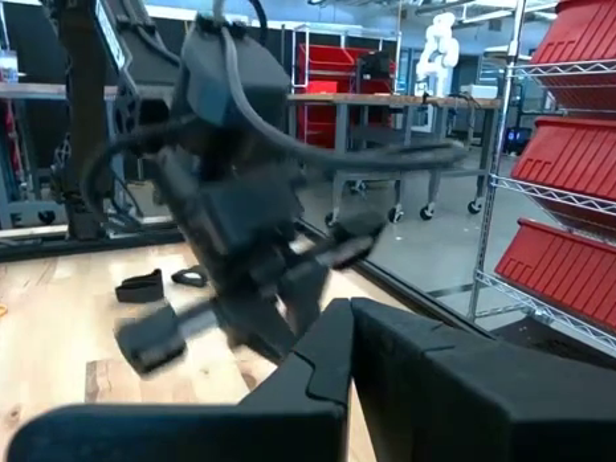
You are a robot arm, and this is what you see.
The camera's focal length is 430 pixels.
**How much higher or lower than the tool line is the white label seen at column 106, row 25, as seen by the wrist camera? Answer in centimeters. Count down as positive.**
-10.1

**Tell me the sideways offset of the white label seen at column 106, row 25 relative to the end effector. Answer in centimeters. Use signs: + is right.**
-18.4

**depth from camera for the white label seen at column 106, row 25
Answer in centimeters.**
36.7

